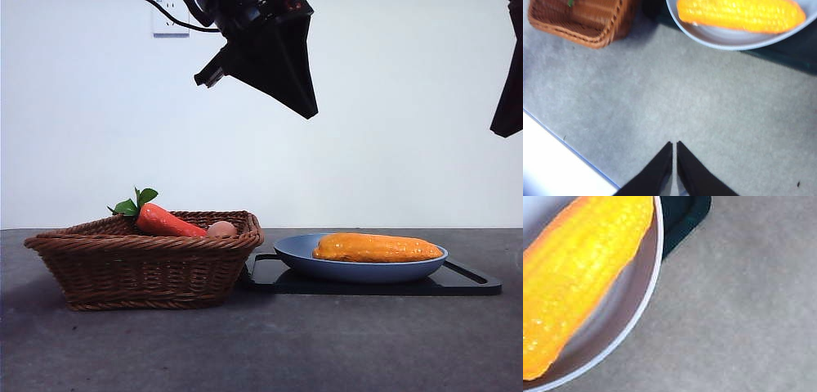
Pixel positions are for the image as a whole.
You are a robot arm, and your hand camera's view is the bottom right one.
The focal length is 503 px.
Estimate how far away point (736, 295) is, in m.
0.34
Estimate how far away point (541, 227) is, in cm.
30.1
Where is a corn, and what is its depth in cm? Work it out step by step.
Pixel: (563, 275)
Endpoints: (529, 246), (600, 300)
Apparent size = √((600 − 529)² + (300 − 246)²) = 89 px
Real size ≈ 4.5 cm
Distance from the camera = focal length × real size / apparent size = 503 × 4.5 / 89 = 25.4 cm
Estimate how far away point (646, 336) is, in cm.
31.5
